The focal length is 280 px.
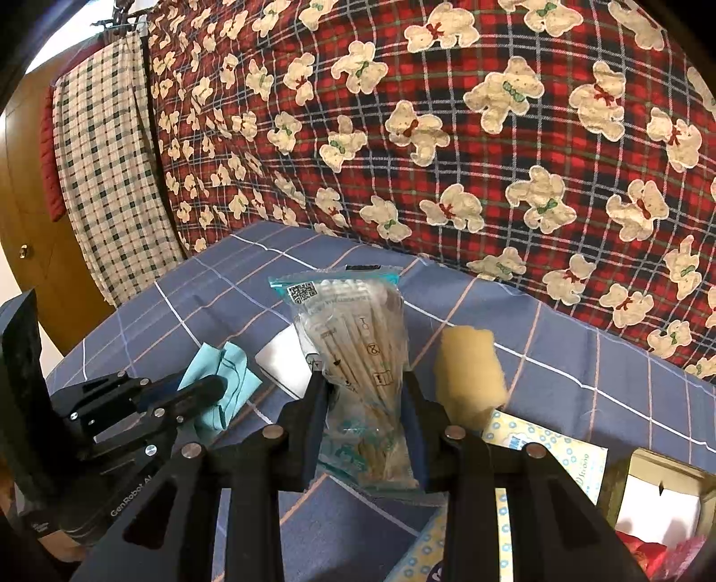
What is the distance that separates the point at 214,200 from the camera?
627 mm

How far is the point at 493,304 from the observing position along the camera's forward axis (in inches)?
11.36

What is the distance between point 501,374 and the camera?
16.3cm

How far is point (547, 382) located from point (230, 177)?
710mm

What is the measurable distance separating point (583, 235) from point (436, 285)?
0.186 metres

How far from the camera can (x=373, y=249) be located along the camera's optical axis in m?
0.396

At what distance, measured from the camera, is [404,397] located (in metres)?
0.103

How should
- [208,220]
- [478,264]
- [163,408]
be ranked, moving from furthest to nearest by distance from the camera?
[208,220], [478,264], [163,408]

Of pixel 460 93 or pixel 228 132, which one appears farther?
pixel 228 132

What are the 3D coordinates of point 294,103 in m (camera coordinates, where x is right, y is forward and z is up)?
(-0.091, 0.289, 0.279)

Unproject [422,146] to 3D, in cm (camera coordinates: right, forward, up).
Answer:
(6.5, 25.1, 17.3)

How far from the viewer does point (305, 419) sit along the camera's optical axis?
0.278 ft

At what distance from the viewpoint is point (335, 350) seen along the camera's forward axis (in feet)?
0.358

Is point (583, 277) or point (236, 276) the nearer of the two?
point (583, 277)

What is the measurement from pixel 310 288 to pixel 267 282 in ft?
0.860

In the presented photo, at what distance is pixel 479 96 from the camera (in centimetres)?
18.0

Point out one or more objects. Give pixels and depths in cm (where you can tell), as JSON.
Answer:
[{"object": "yellow sponge", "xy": [470, 371], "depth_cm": 16.5}, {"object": "checked curtain", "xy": [107, 156]}]

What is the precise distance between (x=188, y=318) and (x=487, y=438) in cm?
35.6
